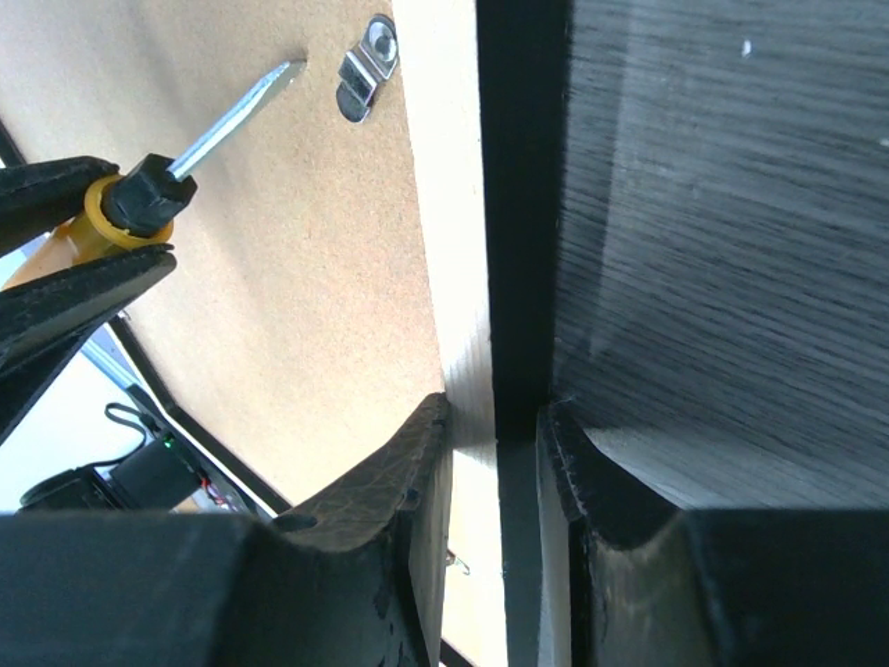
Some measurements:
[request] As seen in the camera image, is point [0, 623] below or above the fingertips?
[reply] Point [0, 623] appears below the fingertips in the camera image.
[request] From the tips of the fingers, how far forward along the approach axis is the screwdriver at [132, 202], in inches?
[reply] Something like 1.1 inches.
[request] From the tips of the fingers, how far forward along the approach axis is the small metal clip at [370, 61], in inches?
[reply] Something like 0.8 inches.
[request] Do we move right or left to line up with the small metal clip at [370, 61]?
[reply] Left, no doubt.
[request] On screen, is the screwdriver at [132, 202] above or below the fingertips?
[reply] The screwdriver at [132, 202] appears above the fingertips in the frame.
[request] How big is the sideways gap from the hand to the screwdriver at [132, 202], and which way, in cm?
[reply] Approximately 8.2 centimeters to the left.
